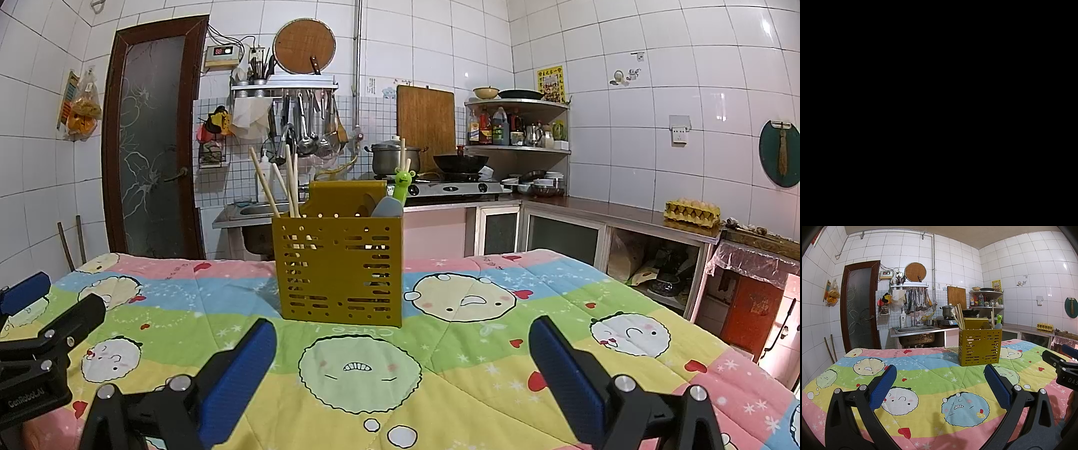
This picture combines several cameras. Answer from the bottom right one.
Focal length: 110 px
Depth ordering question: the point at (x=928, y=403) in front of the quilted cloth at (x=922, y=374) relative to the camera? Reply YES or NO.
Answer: YES.
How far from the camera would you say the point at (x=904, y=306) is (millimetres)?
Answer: 1502 mm.
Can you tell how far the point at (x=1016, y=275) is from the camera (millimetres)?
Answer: 1440 mm.
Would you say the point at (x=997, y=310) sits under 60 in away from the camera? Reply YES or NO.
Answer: NO.
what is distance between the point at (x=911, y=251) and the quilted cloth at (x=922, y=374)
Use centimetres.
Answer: 196.8 cm.
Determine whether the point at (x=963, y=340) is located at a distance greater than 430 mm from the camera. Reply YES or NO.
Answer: NO.
